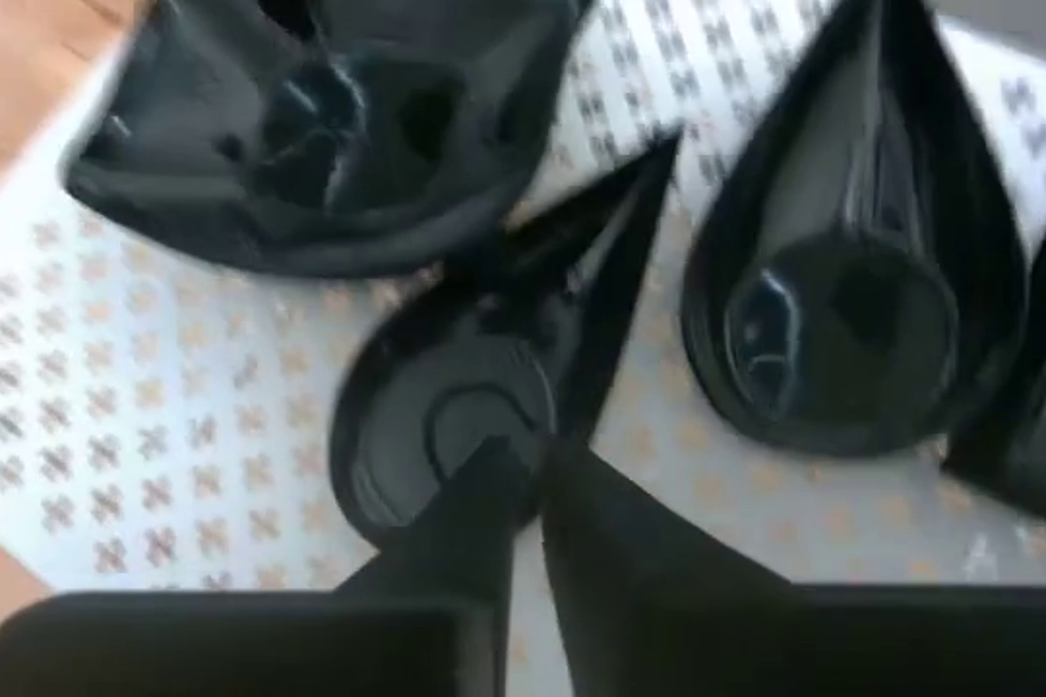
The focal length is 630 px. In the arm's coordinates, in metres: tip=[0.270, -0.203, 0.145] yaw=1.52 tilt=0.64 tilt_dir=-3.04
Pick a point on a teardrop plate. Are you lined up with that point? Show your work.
Teardrop plate: at (434, 378)
Where the gripper would land if lowered straight down: (533, 472)
Error right in the picture ≈ -0.020 m
Error up in the picture ≈ 0.019 m
Picture right, in the arm's axes = (cos(yaw), sin(yaw)) = (cos(1.52), sin(1.52)) = (0.051, 0.999)
Picture up, in the arm's axes = (-sin(yaw), cos(yaw)) = (-0.999, 0.051)
Move = error right * picture right + error up * picture up = -0.020 * (0.051, 0.999) + 0.019 * (-0.999, 0.051) = (-0.020, -0.019) m
Goal = tip + move = (0.270, -0.203) + (-0.020, -0.019) = (0.250, -0.222) m
Length of the move = sqrt((-0.020)^2 + (-0.019)^2) = 0.028 m
Lined up (within 0.02 m)? 0.028 >= 0.02, so no
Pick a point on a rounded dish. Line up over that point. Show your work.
Rounded dish: at (320, 117)
Where the gripper would land if lowered straight down: (533, 472)
Error right in the picture ≈ -0.037 m
Error up in the picture ≈ 0.063 m
Picture right, in the arm's axes = (cos(yaw), sin(yaw)) = (cos(1.52), sin(1.52)) = (0.051, 0.999)
Picture up, in the arm's axes = (-sin(yaw), cos(yaw)) = (-0.999, 0.051)
Move = error right * picture right + error up * picture up = -0.037 * (0.051, 0.999) + 0.063 * (-0.999, 0.051) = (-0.065, -0.034) m
Goal = tip + move = (0.270, -0.203) + (-0.065, -0.034) = (0.205, -0.237) m
Length of the move = sqrt((-0.065)^2 + (-0.034)^2) = 0.073 m
Already lined up (within 0.02 m)? 0.073 >= 0.02, so no
